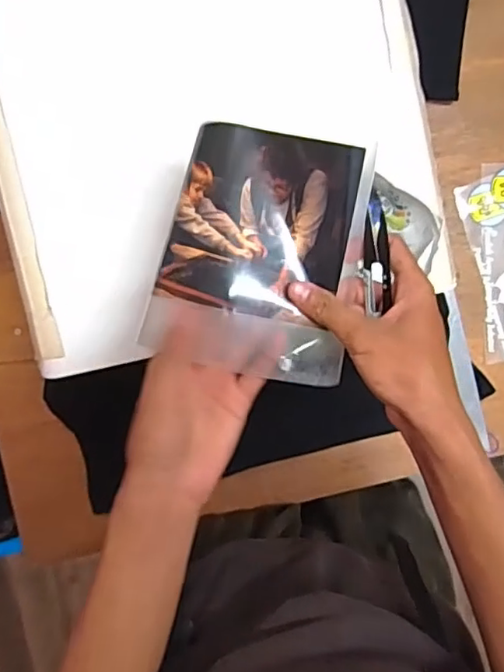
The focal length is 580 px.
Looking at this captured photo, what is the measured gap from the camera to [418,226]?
0.51 meters

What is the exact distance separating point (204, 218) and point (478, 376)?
470 millimetres

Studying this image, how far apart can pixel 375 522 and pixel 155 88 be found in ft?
1.73

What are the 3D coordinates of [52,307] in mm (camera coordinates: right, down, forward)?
(-182, -27, 544)

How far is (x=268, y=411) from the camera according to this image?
76.4 centimetres

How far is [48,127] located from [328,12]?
0.917 feet

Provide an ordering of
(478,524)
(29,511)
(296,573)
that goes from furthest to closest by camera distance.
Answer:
(29,511) > (296,573) > (478,524)

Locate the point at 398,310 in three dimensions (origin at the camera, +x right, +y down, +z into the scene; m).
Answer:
(0.100, -0.017, 0.393)

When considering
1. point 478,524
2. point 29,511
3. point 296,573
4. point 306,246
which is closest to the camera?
point 478,524

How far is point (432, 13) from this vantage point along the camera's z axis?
0.66 meters

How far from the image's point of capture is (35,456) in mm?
727

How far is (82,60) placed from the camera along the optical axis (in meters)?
0.53

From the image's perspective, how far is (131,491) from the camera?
0.39m

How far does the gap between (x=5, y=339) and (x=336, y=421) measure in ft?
1.37

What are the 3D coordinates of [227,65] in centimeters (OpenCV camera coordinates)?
(-2.3, -25.6, 54.0)

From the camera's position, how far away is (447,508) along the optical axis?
375 mm

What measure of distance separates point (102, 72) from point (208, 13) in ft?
0.37

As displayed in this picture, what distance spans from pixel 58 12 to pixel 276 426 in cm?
51.8

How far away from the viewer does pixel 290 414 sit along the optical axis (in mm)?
761

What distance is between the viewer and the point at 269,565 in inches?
20.47

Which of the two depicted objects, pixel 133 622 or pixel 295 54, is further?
pixel 295 54

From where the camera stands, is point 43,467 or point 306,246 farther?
point 43,467

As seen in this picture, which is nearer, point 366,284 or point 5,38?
point 366,284
